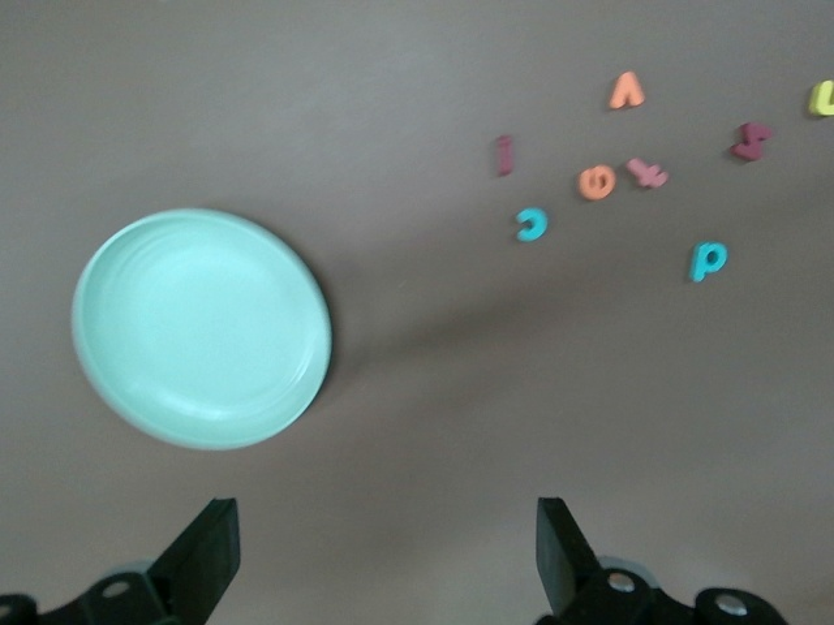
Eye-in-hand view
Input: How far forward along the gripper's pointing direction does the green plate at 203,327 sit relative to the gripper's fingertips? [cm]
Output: About 25.6 centimeters
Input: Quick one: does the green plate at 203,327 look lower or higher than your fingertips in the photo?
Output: Higher
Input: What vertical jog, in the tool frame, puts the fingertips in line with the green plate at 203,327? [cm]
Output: Up by 3.2 centimeters
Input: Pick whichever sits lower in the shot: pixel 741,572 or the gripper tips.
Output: Pixel 741,572
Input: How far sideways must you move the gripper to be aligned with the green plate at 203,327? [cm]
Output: Left by 17.0 centimeters
